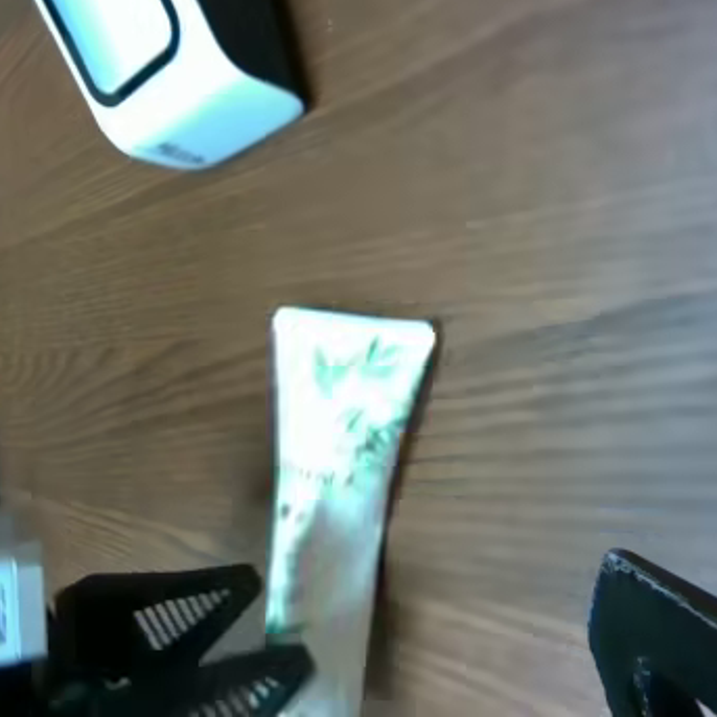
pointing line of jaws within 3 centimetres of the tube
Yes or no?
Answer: no
